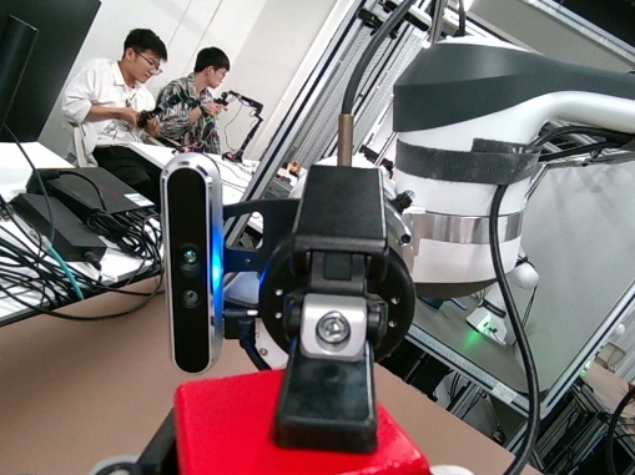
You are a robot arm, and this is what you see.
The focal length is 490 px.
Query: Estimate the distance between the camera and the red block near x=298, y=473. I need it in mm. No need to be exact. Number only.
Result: 99
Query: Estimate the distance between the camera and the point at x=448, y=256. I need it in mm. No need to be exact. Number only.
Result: 355
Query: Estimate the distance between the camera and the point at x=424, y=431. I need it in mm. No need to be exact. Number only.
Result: 1024
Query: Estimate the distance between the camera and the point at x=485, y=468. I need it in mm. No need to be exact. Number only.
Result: 1036
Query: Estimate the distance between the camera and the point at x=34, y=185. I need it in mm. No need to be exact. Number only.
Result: 950
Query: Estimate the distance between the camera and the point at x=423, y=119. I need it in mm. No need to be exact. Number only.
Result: 345
